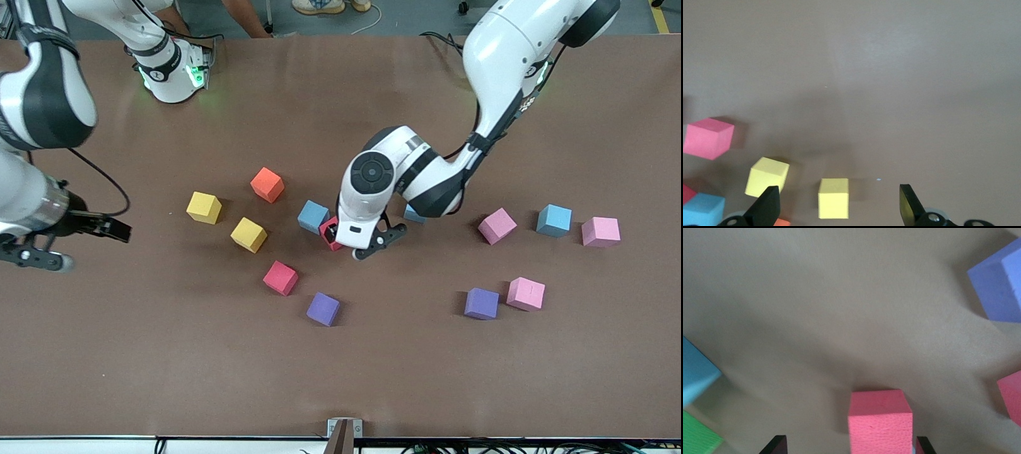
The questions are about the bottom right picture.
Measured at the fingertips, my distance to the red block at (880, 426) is 0.045 m.
